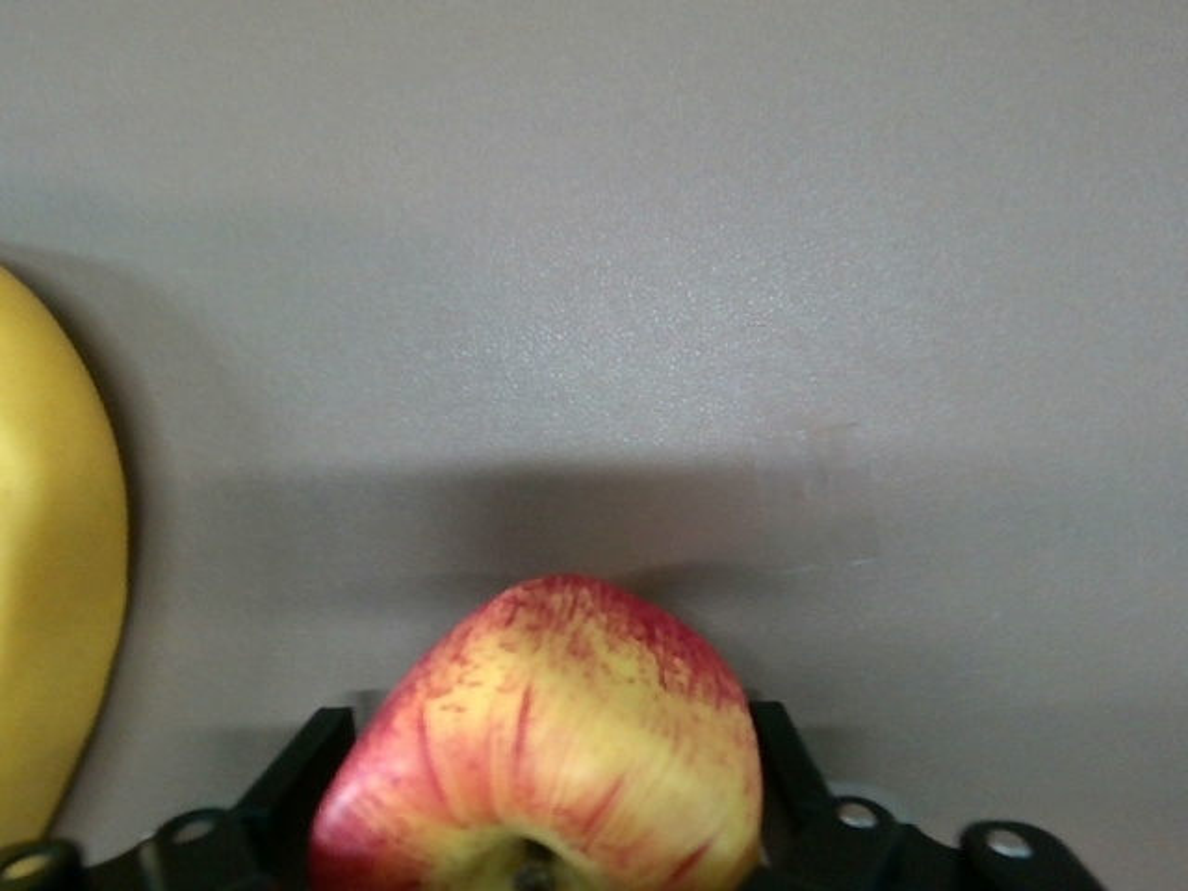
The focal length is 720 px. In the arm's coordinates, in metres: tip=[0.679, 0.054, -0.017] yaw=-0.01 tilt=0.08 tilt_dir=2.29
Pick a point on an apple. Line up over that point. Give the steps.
Apple: at (559, 745)
Going straight down, the gripper lands at: (554, 725)
Offset right in the picture ≈ 0.009 m
Offset up in the picture ≈ 0.025 m (measured parallel to the ground, though from here the point appears below the landing spot)
Picture right, in the arm's axes = (cos(yaw), sin(yaw)) = (cos(-0.01), sin(-0.01)) = (1.000, -0.010)
Picture up, in the arm's axes = (-sin(yaw), cos(yaw)) = (0.010, 1.000)
Move = offset right · picture right + offset up · picture up = 0.009 · (1.000, -0.010) + 0.025 · (0.010, 1.000) = (0.009, 0.025) m
New position = tip + move = (0.679, 0.054) + (0.009, 0.025) = (0.688, 0.079) m
Length of the move = √(0.009² + 0.025²) = 0.027 m
Already lined up (within 0.02 m)? 0.027 ≥ 0.02, so no
